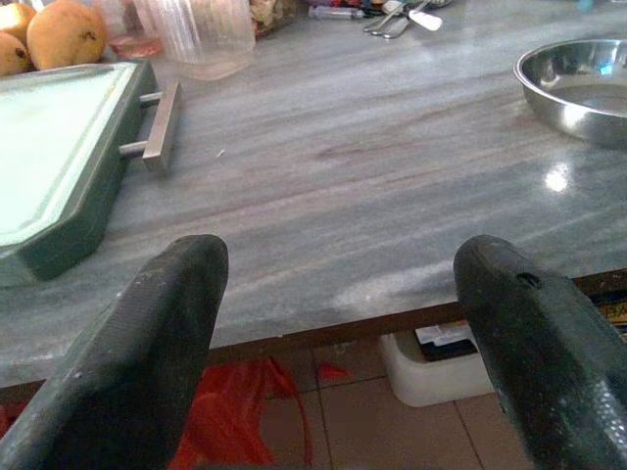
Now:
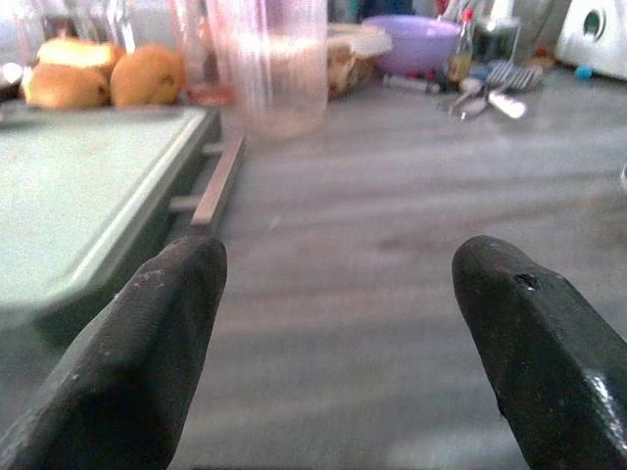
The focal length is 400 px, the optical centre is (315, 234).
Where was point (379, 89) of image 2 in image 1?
[306, 20]
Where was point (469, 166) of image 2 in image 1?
[393, 80]
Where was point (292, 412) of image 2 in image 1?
[255, 287]
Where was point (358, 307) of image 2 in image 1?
[301, 206]
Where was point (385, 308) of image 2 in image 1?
[324, 203]
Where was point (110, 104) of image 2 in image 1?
[32, 66]
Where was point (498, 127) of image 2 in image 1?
[419, 43]
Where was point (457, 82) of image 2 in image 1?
[380, 4]
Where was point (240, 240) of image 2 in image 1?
[191, 171]
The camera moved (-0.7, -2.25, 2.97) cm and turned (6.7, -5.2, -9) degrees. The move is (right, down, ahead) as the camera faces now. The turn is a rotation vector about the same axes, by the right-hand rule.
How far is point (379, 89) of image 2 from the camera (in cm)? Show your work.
Same point in image 1: (306, 20)
Lens distortion: small
With the camera's turn undone = (306, 20) rotated by (-6.7, 5.2, 9) degrees = (370, 80)
Disparity in x = 370 − 379 = -9 px, too small to triangulate
Depth ≈ 48.2 cm
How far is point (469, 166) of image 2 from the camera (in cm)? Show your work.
Same point in image 1: (393, 80)
Lens distortion: small
With the camera's turn undone = (393, 80) rotated by (-6.7, 5.2, 9) degrees = (447, 145)
Disparity in x = 447 − 469 = -22 px
Pixels from centre = 447 − 315 = 132 px
Depth = (focal length × move right − pixels from centre × move ahead) ÷ disparity = (400 × (-0.7) − 132 × 2.97) ÷ (-22) = (-280 − 392.04) ÷ (-22) = -672.04 ÷ (-22) = 30.5 cm
